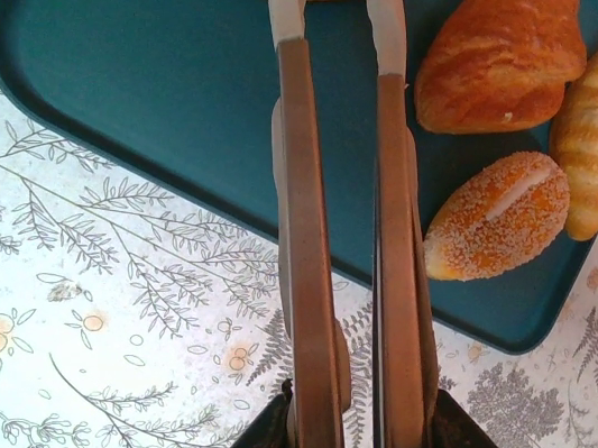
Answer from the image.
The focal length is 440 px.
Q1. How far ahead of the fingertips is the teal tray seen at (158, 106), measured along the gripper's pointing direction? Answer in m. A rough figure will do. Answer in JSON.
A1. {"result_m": 0.15}

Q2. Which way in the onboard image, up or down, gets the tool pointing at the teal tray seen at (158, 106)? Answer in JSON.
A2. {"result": "up"}

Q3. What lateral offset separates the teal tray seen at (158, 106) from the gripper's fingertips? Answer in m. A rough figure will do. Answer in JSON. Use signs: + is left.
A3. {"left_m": 0.09}

